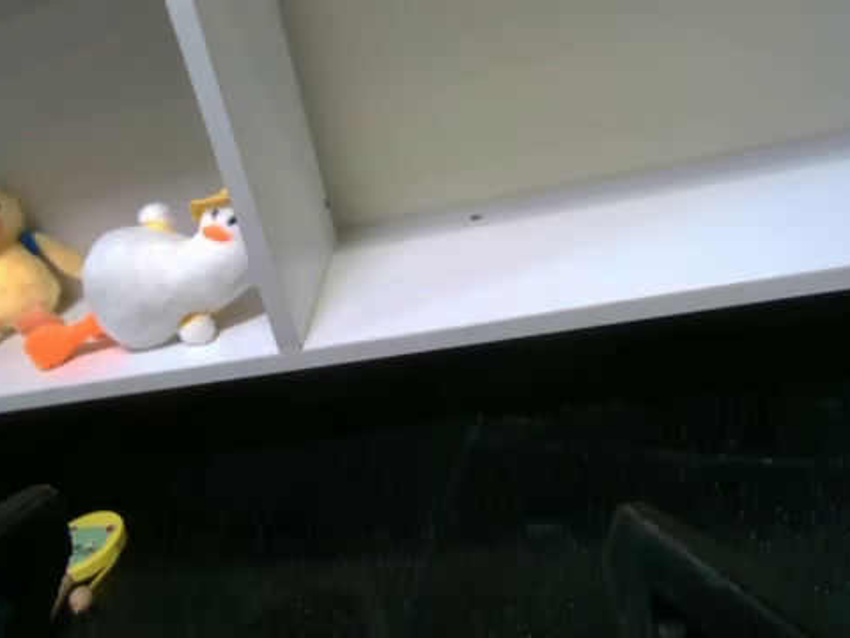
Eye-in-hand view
**Question:** Of two statements, 'the white goose plush is left of the centre' and 'the white goose plush is right of the centre', which is false, the second or the first? Format: JSON
**Answer:** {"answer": "the second"}

**Question:** If you cut the picture in two and binned the half without the white goose plush, which half, left or right, did you bin? Format: JSON
**Answer:** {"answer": "right"}

